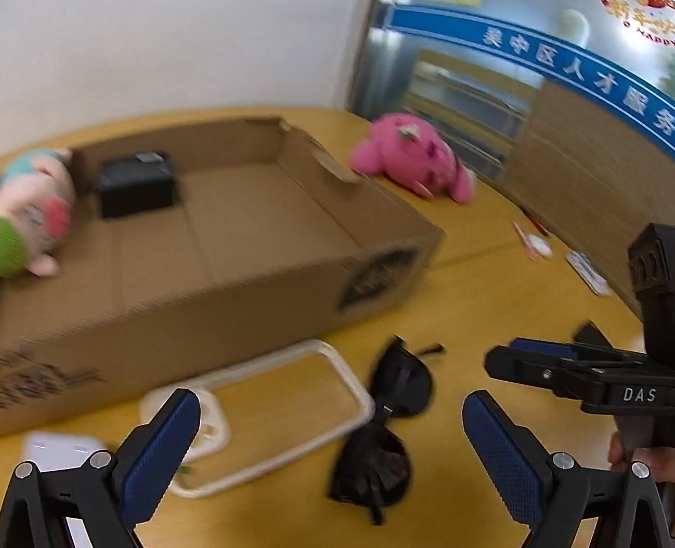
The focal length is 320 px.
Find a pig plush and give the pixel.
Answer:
(25,221)

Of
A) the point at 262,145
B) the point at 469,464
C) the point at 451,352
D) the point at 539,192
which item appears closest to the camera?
the point at 469,464

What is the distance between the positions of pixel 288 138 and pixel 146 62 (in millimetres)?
561

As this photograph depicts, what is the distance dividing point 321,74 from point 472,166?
561mm

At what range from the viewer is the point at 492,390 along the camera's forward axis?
24.7cm

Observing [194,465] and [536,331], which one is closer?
[194,465]

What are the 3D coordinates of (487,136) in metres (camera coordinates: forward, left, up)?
(0.707, -0.386, 0.363)

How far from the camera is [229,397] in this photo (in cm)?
19.6

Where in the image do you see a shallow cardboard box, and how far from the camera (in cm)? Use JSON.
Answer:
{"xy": [233, 293], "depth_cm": 16.3}

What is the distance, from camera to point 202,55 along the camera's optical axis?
0.66 meters

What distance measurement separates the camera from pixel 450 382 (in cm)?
24.6

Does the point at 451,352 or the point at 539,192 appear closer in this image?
the point at 451,352

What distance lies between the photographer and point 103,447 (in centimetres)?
12.7

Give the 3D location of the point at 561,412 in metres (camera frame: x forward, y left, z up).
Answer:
(0.237, -0.224, -0.132)

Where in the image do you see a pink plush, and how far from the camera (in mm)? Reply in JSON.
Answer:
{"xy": [415, 158], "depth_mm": 483}

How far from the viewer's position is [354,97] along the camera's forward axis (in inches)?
38.55

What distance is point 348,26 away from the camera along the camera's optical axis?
80.3 centimetres

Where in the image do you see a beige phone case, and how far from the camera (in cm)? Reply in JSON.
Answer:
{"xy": [280, 408], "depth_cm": 19.9}

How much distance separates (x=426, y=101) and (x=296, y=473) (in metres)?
0.97

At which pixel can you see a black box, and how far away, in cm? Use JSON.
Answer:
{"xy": [137, 189], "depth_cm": 30.1}

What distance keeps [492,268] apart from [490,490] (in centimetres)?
30.3

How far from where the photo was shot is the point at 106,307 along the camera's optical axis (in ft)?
0.71
